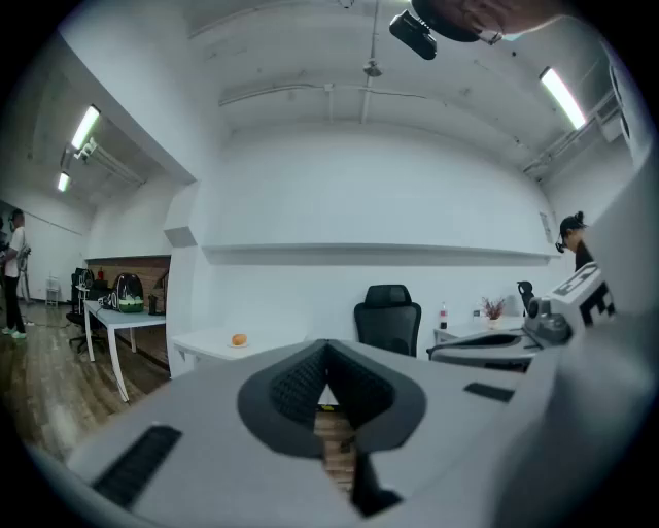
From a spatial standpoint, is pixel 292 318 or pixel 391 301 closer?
pixel 391 301

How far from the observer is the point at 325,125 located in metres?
1.442

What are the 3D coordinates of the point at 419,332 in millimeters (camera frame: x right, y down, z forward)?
(786, 597, 1175)

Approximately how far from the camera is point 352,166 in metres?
1.311

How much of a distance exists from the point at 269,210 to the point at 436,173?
66.81 inches

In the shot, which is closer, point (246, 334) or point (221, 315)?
point (246, 334)

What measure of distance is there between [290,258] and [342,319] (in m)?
0.673

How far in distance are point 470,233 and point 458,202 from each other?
1.094 feet

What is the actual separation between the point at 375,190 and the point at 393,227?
14.81 inches

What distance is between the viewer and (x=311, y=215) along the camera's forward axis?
1222 millimetres

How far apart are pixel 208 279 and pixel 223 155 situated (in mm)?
1456

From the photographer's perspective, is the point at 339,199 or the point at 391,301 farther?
the point at 339,199

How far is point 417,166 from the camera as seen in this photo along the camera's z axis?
1312 millimetres

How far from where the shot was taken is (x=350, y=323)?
1.214 m

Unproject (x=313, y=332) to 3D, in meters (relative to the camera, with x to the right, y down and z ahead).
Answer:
(-0.128, 0.563, 1.208)

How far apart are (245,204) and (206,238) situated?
1.610 ft

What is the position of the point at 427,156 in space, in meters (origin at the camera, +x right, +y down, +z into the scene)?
(1.091, -1.193, 1.341)

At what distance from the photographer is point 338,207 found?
1229mm

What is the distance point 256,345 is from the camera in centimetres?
83.1

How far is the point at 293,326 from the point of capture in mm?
1221

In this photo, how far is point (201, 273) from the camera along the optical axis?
1222 mm
